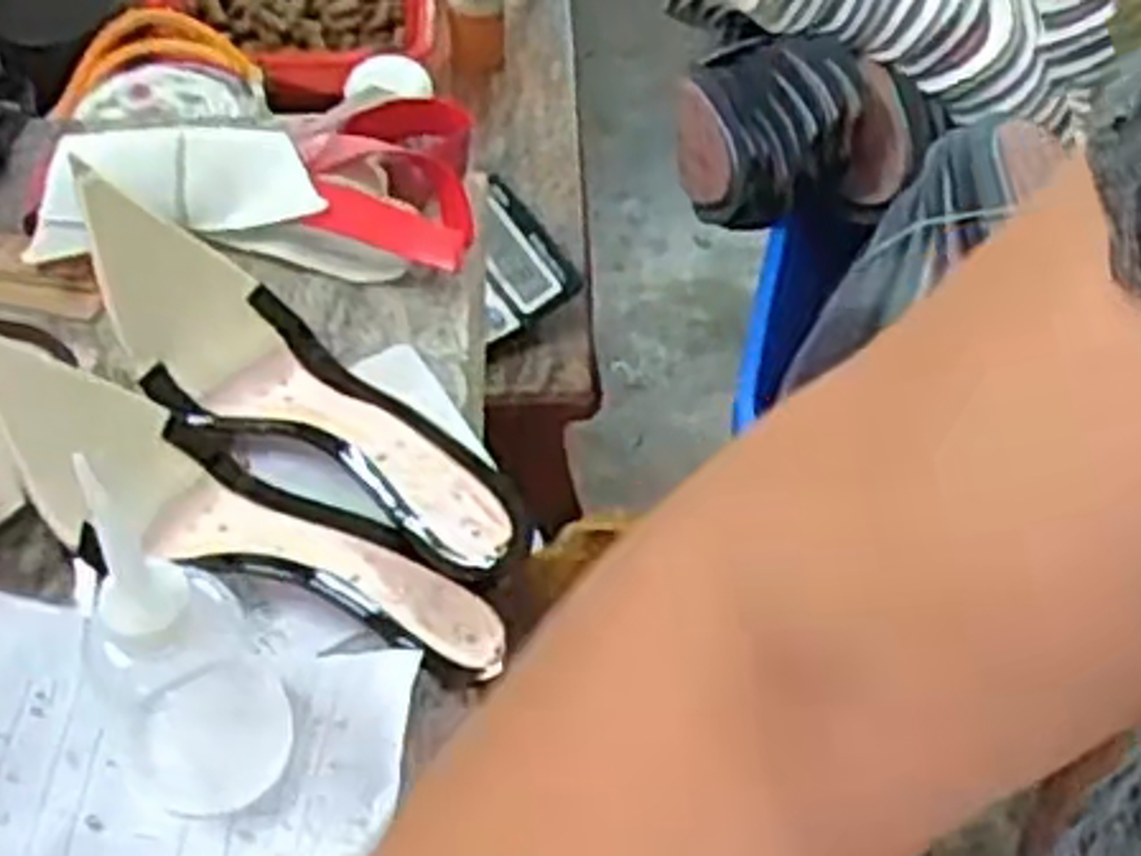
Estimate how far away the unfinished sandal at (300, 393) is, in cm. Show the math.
Edge pixels: (76, 189), (524, 540)
True size: about 24.6 cm
Apparent size = sqrt((524 - 76)^2 + (540 - 189)^2) = 569 px
Focal length: about 1460 px
Distance from the camera = focal length * true size / apparent size = 1460 * 24.6 / 569 = 63.1 cm
